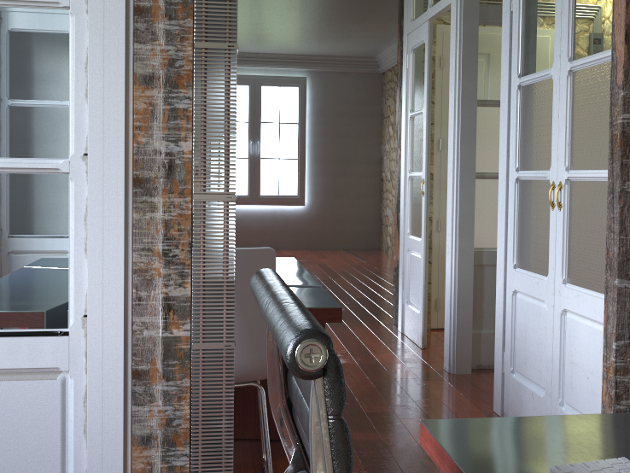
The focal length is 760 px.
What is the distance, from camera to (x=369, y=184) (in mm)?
11925

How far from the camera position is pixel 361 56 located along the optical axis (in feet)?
37.9

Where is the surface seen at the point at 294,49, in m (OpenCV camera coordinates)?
(-0.31, -2.75, 11.04)

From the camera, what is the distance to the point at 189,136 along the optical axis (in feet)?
6.56

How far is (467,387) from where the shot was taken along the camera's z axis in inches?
165

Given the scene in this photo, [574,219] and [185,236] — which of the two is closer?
[185,236]

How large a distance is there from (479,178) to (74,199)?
2975 millimetres

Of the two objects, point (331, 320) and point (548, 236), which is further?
point (548, 236)

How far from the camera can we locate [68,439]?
6.76 feet

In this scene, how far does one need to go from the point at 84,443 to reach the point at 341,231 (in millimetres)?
9954

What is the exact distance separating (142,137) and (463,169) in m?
2.72

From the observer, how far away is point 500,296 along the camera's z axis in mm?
3650

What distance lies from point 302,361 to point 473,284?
4.05 m

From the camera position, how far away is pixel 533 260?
10.9ft

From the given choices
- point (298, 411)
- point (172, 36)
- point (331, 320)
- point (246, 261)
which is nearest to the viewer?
point (298, 411)

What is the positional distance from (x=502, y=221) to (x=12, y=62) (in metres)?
2.40

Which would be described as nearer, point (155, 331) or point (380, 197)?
point (155, 331)

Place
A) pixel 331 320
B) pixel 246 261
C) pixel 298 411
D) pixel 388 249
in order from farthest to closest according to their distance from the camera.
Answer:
pixel 388 249 > pixel 331 320 > pixel 246 261 > pixel 298 411

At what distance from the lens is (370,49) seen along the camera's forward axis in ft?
35.6

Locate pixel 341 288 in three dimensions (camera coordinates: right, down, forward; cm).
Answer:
(27, 53, 780)

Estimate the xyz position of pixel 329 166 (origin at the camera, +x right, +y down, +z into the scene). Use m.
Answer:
(0.22, -1.09, 11.81)

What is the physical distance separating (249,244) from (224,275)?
9.77 m

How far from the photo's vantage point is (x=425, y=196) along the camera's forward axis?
5.00 metres
